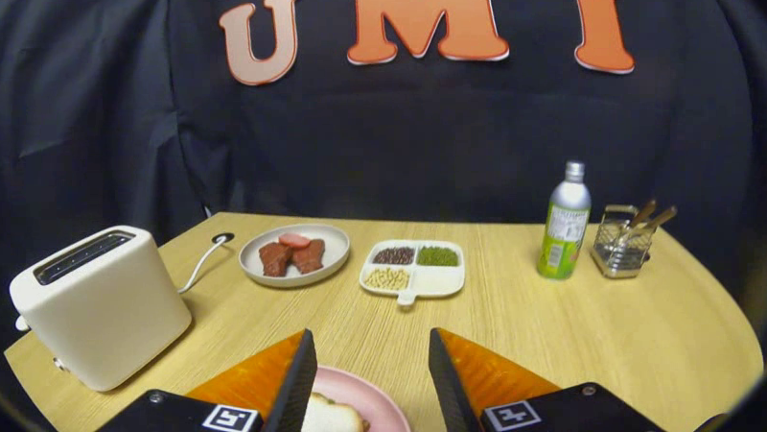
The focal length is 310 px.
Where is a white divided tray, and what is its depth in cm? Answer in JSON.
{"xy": [413, 269], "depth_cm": 49.0}
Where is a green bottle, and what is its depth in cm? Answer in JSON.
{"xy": [565, 225], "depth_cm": 38.5}
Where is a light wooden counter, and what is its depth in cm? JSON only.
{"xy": [613, 328], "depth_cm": 29.5}
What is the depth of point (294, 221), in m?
0.787
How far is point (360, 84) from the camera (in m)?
0.716
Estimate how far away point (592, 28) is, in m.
0.462
